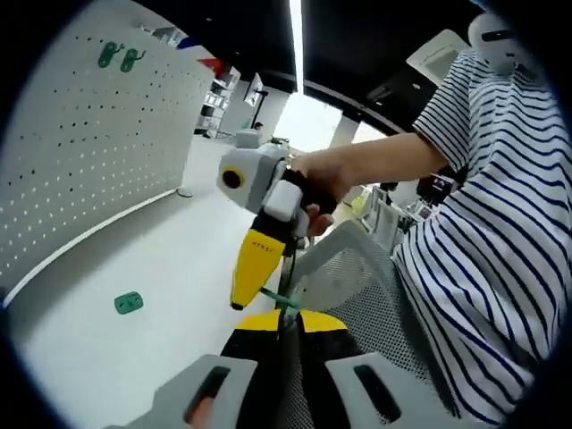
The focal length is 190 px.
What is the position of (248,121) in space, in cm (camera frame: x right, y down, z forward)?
(-48.2, -124.0, 208.2)

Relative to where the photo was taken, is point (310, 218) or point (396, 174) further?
point (396, 174)

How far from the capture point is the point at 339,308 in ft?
0.808

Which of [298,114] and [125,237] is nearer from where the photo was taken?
[125,237]

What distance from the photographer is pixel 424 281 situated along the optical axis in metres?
0.159

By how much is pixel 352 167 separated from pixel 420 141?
12.4 centimetres

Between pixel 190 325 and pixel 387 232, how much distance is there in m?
1.436

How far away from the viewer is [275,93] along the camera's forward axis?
15.505 ft

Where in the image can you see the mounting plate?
[129, 302]

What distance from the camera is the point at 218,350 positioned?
186 millimetres

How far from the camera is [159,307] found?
0.196 metres

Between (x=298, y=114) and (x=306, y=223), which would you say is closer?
(x=306, y=223)

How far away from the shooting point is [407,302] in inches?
6.97

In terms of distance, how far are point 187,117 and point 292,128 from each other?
5.245m

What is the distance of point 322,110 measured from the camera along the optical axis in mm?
4897

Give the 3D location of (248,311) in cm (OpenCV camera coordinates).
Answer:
(-6.0, 14.0, 26.6)

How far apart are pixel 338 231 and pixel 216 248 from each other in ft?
0.807

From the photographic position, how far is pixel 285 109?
4.885 m
